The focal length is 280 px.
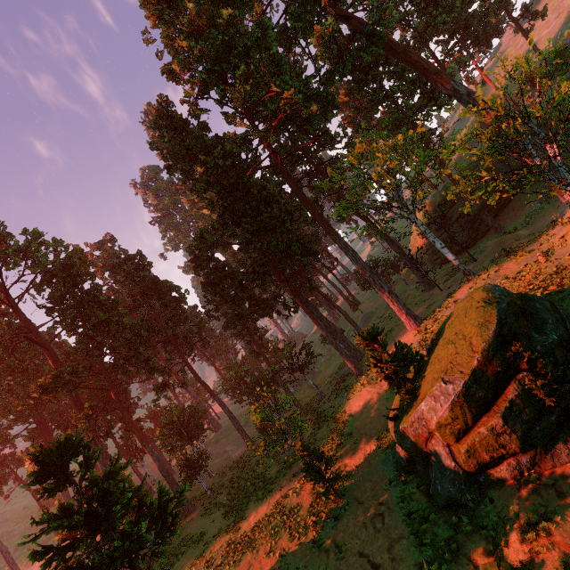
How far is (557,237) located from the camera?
20.0 m

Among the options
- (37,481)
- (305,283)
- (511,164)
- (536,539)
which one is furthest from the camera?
(305,283)

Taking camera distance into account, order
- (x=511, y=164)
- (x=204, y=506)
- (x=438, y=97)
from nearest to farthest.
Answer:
1. (x=204, y=506)
2. (x=438, y=97)
3. (x=511, y=164)

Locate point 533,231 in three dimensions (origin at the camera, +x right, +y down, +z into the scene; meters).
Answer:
(22.80, -4.94, 26.11)

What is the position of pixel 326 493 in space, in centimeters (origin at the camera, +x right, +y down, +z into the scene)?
(215, 1082, 1477)

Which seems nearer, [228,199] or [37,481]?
[37,481]

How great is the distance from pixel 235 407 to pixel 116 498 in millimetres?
52507

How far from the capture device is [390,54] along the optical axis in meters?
25.1

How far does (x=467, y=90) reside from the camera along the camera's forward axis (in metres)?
23.5

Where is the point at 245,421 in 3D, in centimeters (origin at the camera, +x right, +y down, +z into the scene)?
(-644, 2222, 4631)

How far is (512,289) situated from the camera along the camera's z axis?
63.9 feet

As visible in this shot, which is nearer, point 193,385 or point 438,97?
point 438,97

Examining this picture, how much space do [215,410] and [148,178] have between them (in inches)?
2440

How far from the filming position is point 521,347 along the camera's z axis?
9430mm

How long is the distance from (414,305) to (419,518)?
22742 mm

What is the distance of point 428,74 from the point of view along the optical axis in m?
24.2

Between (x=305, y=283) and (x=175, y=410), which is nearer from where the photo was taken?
(x=175, y=410)

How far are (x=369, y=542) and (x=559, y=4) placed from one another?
85674 millimetres

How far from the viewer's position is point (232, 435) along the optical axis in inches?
1772

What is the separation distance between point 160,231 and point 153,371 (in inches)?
1888

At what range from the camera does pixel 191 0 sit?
23531 mm

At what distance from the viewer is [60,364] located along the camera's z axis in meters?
34.0

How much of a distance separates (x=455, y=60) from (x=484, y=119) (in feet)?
124
